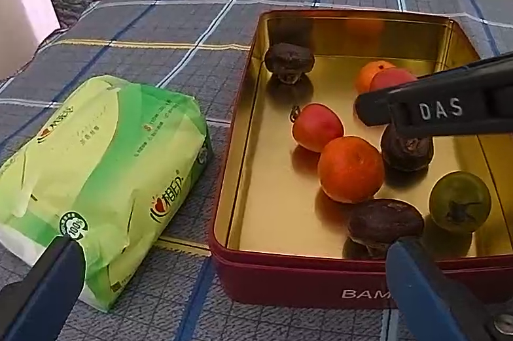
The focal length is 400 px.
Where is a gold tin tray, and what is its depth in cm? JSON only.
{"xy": [272, 209], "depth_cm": 24.6}
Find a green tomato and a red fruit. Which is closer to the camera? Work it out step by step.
Green tomato: at (461, 203), depth ≈ 19.5 cm
Red fruit: at (316, 123), depth ≈ 25.9 cm
Depths: 19.5 < 25.9
Closer to the camera: green tomato
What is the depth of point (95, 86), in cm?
25.4
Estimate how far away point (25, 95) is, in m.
0.378
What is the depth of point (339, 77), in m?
0.338
